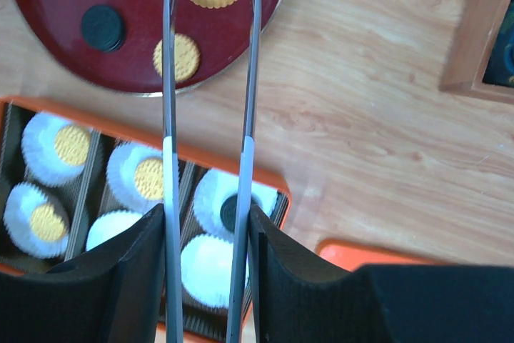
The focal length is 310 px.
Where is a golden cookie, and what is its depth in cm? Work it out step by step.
Location: (148, 171)
Edge pixels: (148, 159), (149, 199)
Apparent span = sqrt((149 - 148)^2 + (199 - 159)^2) = 40 px
Actual span: about 4.7 cm
Depth = focal length * actual span / apparent span = 310 * 4.7 / 40 = 36.4 cm
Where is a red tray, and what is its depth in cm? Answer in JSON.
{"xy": [121, 71], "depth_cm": 34.3}
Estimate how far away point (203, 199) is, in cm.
35.4
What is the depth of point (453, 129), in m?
0.32
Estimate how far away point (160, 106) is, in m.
0.35
